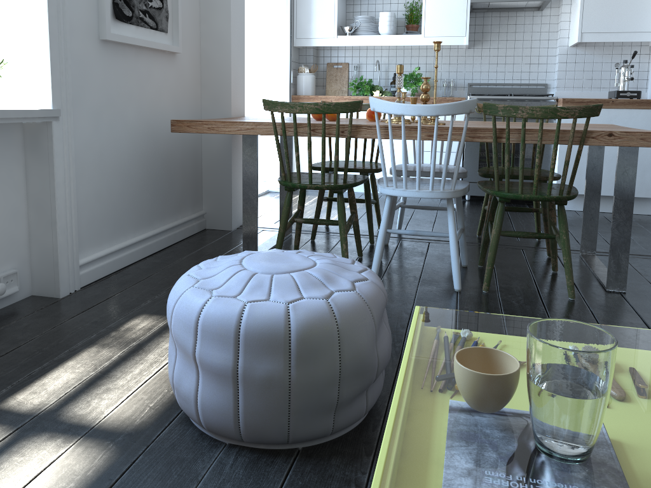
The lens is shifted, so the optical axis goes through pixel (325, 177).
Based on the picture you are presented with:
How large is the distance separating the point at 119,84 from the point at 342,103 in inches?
42.3

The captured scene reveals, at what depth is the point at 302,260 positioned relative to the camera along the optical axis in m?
1.54

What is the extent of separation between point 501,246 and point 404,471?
25.6 feet

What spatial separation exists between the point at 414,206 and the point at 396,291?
1.00 m

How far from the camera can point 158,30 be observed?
9.71 feet

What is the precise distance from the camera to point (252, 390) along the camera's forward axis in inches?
49.3

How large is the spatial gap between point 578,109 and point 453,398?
26.0 ft

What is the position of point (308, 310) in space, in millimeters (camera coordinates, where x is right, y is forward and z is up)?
(-38, 1278, -304)

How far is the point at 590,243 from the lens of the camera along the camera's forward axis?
305 centimetres

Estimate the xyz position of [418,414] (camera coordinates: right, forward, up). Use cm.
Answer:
(155, 936, -397)

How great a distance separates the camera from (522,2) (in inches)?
187

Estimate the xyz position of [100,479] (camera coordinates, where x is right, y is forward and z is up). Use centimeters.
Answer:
(-48, 120, -65)

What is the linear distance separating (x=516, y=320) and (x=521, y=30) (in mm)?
3603

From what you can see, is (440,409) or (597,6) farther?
(440,409)

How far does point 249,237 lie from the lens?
288 cm

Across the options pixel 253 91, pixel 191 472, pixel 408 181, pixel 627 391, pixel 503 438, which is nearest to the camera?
pixel 191 472

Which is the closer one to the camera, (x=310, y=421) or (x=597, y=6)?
(x=310, y=421)

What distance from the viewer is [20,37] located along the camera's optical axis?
218 cm

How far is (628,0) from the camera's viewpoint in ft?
14.3

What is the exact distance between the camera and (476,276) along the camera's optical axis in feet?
8.81

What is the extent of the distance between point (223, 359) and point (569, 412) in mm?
823

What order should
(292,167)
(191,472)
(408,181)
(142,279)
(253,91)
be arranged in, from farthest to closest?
1. (253,91)
2. (292,167)
3. (408,181)
4. (142,279)
5. (191,472)
